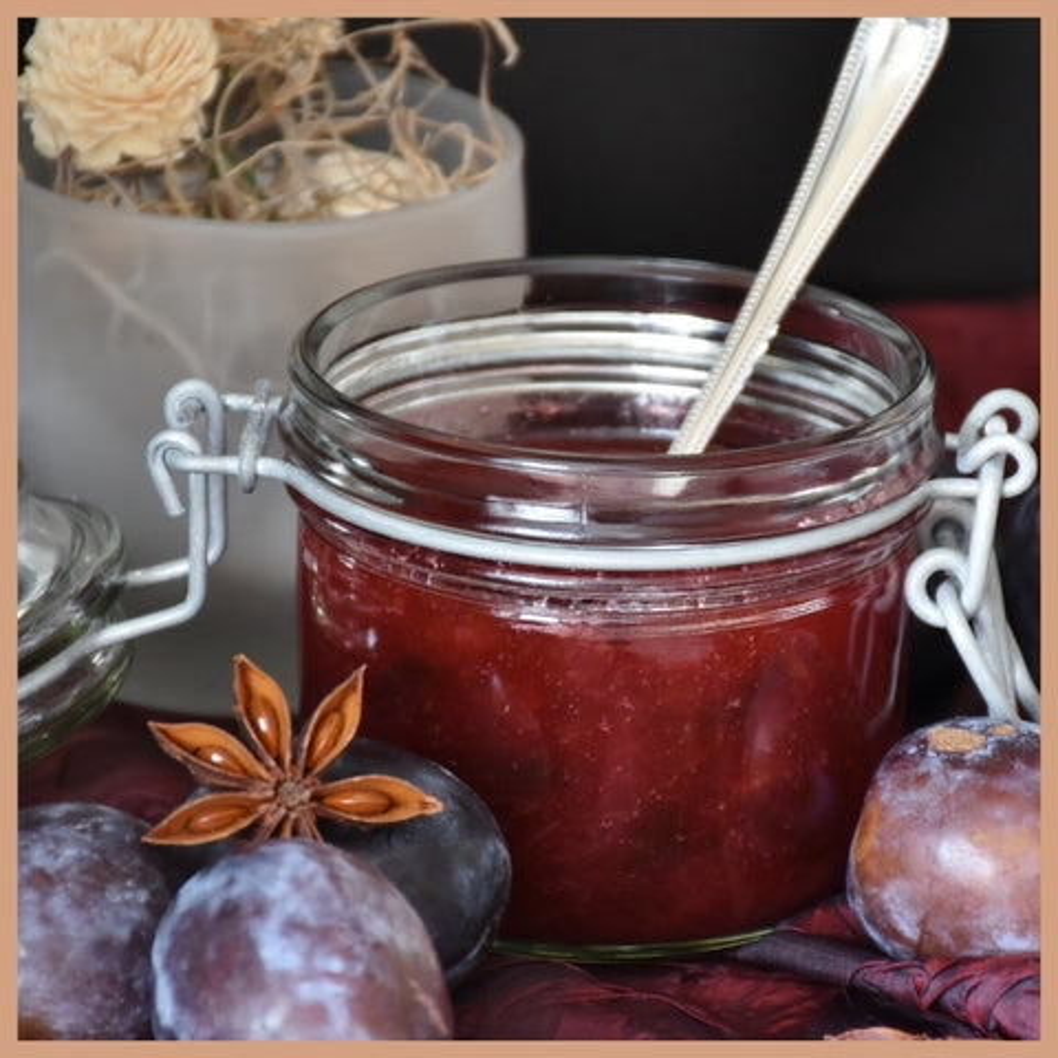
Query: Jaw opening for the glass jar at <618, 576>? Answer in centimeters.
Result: Around 8.5 centimeters, I'd say.
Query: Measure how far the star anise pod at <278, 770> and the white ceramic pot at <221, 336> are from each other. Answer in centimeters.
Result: 8.4 centimeters
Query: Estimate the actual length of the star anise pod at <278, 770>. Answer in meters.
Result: close to 0.034 meters
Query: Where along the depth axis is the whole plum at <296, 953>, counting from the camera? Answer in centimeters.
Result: Somewhere near 33.2 centimeters.
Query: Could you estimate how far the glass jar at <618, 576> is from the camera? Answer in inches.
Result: 14.5 inches from the camera.
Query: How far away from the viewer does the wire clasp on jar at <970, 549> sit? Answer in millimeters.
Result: Approximately 386 millimeters.
